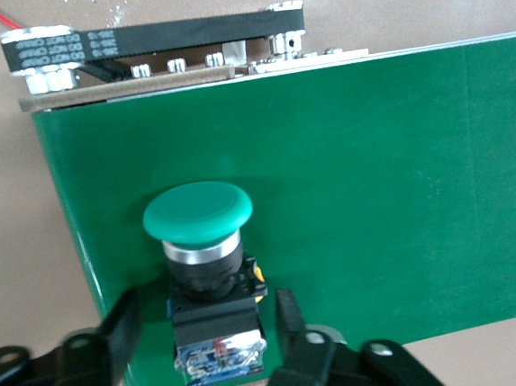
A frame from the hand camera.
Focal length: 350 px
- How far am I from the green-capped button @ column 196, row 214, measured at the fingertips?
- 2.3 in
